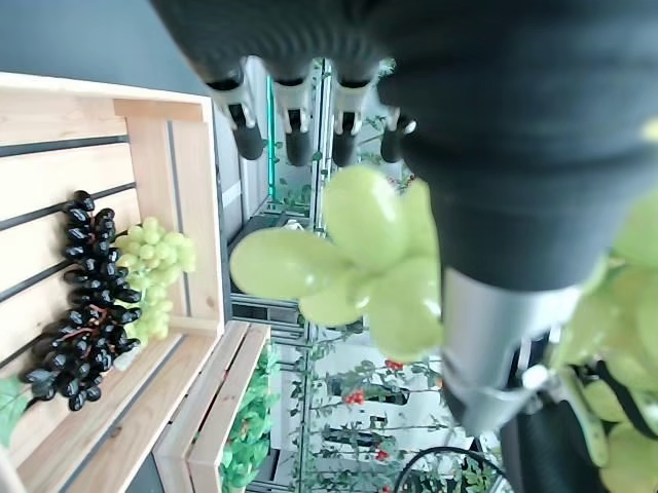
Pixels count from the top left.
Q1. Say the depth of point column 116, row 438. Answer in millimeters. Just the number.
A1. 346

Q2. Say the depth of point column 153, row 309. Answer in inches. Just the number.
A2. 16.5

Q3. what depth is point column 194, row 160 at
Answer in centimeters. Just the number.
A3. 43.3

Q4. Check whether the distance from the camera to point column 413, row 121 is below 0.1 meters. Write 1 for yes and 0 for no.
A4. 1

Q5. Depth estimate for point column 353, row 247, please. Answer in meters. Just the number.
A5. 0.124

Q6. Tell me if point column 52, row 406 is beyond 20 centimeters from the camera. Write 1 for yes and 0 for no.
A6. 1

